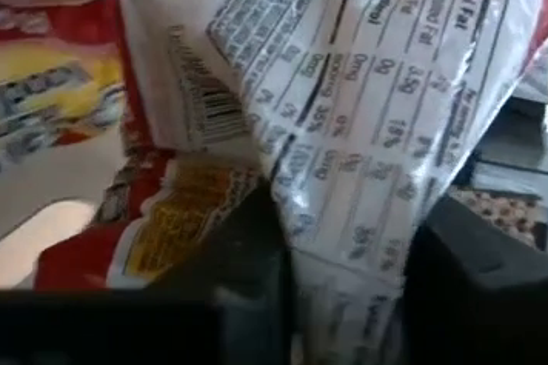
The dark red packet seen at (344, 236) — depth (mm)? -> 74 mm
